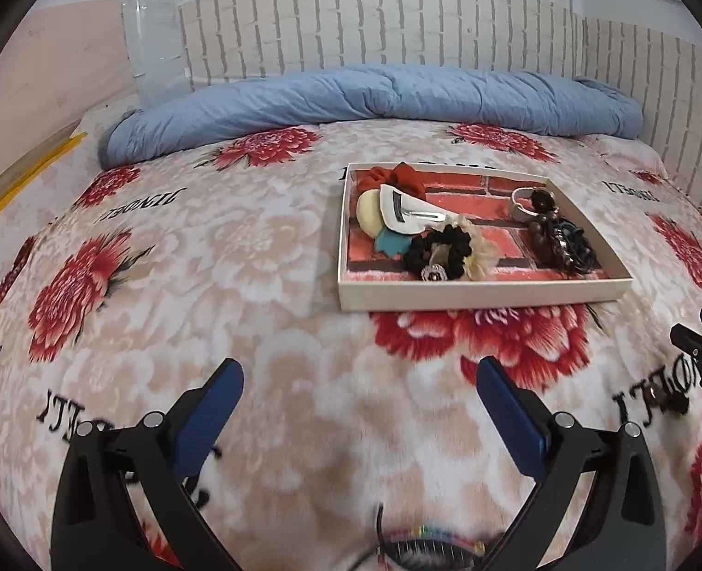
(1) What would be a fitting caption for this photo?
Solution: A robot gripper reaches over a flowery bed where a shallow container holds hair accessories.
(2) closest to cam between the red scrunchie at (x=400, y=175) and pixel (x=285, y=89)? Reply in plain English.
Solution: The closer one is the red scrunchie at (x=400, y=175).
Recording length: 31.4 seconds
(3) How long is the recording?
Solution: The recording is 31.4 seconds long.
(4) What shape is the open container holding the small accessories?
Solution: It is rectangular.
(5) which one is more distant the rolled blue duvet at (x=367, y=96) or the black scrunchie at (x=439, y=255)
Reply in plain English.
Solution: The rolled blue duvet.
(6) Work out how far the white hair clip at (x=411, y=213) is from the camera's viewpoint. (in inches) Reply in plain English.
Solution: The depth is 11.6in.
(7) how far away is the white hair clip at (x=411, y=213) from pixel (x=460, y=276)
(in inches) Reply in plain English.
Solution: Best guess: 3.7in.
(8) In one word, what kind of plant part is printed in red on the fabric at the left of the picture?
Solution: Flower
